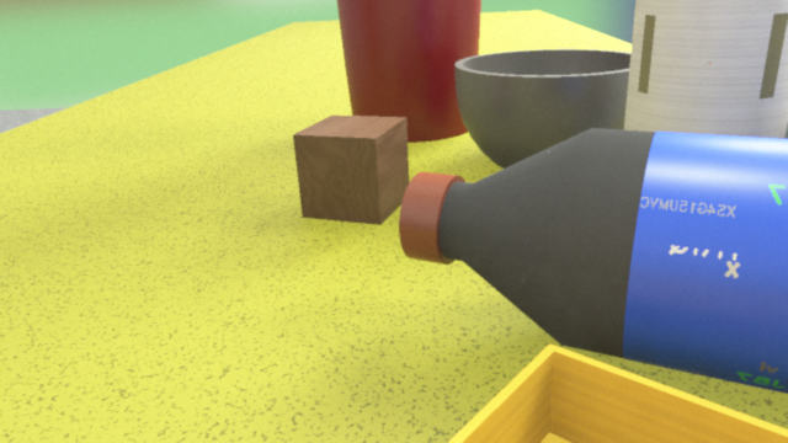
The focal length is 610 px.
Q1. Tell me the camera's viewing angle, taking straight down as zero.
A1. 68°

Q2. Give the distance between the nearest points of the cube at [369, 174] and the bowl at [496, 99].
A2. 4.6 centimeters

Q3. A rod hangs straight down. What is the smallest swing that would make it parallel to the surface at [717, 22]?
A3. 0°

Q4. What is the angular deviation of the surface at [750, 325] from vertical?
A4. 2°

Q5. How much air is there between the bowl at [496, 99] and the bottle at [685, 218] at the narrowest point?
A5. 10.8 centimeters

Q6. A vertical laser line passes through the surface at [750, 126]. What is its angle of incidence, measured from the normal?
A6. 90°

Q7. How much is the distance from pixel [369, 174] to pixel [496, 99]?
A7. 8.7 centimeters

